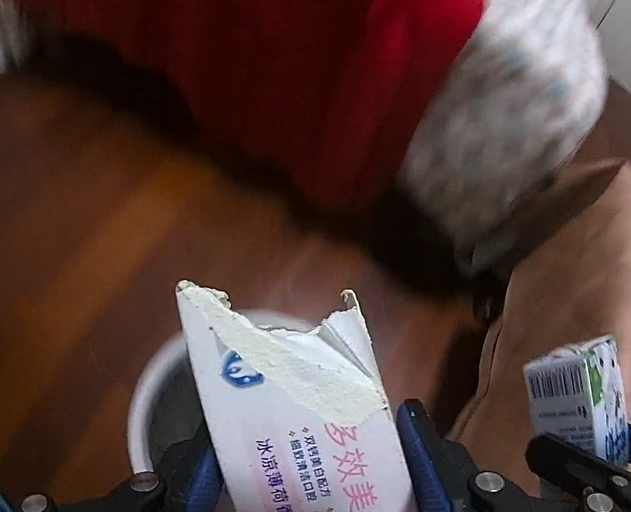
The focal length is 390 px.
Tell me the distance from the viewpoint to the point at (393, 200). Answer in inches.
Estimated at 26.4in.
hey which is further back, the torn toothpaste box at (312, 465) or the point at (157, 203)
The point at (157, 203), by depth.
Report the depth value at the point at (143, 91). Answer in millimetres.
Looks like 939mm.
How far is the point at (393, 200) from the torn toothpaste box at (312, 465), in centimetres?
About 62.7cm apart.
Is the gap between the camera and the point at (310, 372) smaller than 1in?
no
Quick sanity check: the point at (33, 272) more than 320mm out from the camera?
yes
